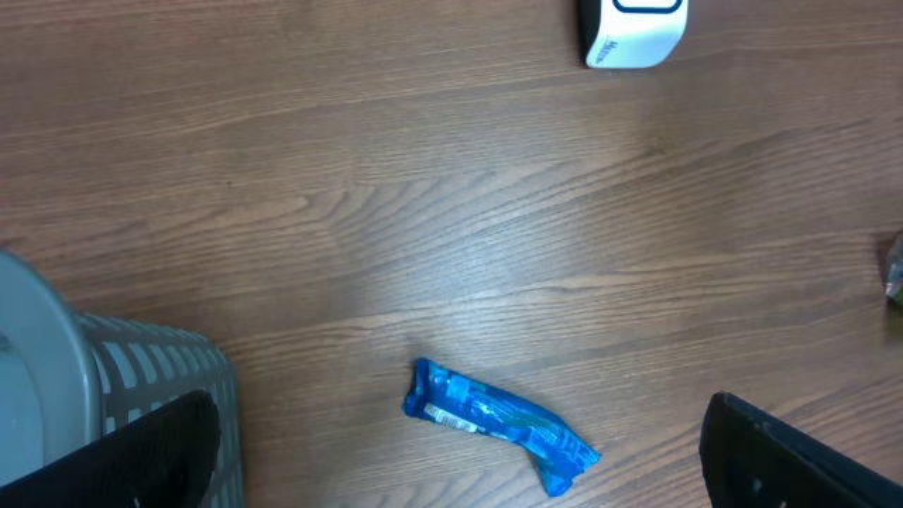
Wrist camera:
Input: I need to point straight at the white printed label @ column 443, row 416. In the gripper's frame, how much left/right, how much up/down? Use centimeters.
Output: left 0.9 and down 23.2
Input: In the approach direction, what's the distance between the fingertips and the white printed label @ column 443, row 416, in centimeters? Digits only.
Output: 22.7
